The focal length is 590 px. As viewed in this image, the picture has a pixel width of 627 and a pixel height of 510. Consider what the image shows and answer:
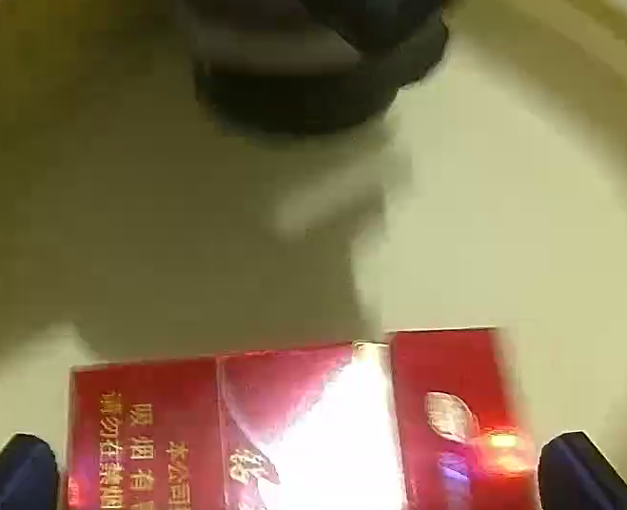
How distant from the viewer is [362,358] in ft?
0.432

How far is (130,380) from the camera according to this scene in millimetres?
130

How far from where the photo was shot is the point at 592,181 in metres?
0.193

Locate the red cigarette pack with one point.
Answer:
(305, 491)

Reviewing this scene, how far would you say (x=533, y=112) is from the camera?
0.210 metres

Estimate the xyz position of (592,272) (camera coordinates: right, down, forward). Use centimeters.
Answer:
(8.7, 0.5, 17.3)

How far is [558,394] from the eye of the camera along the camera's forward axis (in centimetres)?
15.2

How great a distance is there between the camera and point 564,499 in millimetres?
99

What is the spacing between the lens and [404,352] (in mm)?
133

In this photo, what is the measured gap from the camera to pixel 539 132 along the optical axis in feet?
0.673
